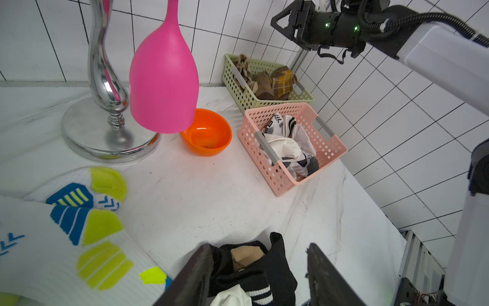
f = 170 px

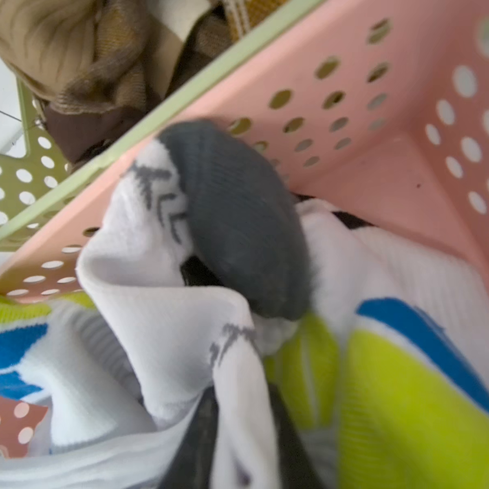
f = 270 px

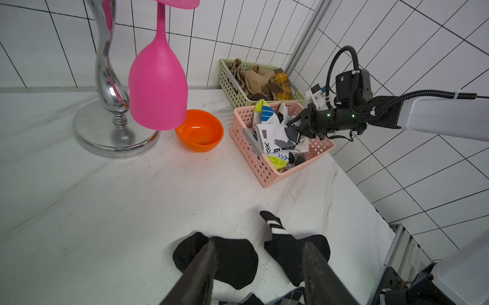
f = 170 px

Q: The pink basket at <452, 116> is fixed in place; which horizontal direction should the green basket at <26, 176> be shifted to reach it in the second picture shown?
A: right
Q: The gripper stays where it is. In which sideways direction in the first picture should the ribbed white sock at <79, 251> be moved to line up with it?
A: right
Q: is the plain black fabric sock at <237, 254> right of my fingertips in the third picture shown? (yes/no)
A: No.
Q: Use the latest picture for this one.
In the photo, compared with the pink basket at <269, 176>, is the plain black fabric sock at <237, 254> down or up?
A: down
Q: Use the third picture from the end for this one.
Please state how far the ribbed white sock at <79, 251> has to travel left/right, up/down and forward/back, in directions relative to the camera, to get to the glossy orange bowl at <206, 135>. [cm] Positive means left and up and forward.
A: (-10.4, 15.3, 19.4)
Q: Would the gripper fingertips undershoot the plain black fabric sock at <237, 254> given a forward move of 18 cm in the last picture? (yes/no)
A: No.
